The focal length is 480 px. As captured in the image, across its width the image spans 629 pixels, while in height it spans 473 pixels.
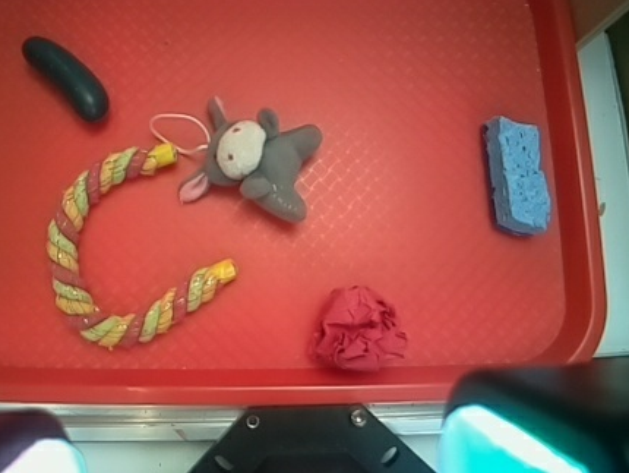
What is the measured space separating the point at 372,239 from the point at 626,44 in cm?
22.4

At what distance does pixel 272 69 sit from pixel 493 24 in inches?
6.01

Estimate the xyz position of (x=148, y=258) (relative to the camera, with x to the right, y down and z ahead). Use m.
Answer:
(-0.099, 0.013, 0.283)

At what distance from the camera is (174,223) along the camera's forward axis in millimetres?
288

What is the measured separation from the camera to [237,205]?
293mm

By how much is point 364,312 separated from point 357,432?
0.067 meters

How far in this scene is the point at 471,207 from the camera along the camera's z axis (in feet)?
1.023

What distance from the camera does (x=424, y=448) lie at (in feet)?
0.943

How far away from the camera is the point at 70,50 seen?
0.977ft

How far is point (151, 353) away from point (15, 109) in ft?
0.588

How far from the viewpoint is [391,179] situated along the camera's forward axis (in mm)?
308

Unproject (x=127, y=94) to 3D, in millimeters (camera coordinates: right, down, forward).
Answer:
(-118, -91, 297)

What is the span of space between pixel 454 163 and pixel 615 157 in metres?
0.115

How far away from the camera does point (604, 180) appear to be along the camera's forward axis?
0.330 meters

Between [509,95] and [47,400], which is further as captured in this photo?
[509,95]

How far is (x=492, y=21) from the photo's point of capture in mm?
331

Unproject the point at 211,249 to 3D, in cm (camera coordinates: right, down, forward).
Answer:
(-6.2, 0.8, 28.8)

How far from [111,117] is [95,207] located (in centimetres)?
5.8

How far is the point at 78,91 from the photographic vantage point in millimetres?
280
